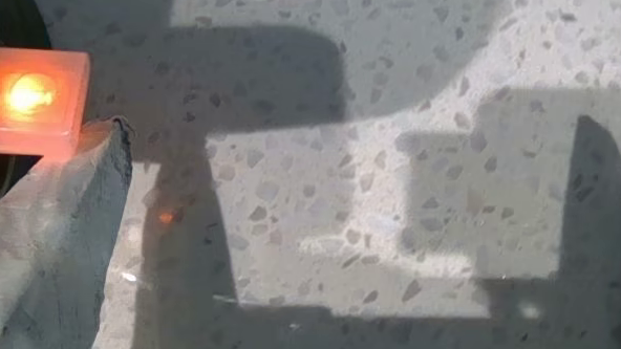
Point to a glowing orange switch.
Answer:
[16, 100]

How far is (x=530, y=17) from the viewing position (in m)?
0.165

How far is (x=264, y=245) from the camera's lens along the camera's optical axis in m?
0.153

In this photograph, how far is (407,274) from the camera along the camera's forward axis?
0.149 meters

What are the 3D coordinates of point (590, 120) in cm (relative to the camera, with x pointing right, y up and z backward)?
(6.5, 1.3, -15.5)

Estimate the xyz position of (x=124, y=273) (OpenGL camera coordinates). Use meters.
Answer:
(-0.041, -0.022, -0.154)

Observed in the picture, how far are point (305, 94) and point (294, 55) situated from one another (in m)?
0.011

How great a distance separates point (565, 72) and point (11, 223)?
124 mm

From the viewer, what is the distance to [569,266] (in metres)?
0.145

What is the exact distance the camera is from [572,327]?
141 mm

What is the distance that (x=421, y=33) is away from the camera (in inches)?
6.58

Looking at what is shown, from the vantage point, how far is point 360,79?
0.540 ft

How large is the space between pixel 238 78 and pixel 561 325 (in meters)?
0.093

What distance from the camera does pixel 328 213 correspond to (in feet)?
0.507

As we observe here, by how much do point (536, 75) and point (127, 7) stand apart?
4.08 inches
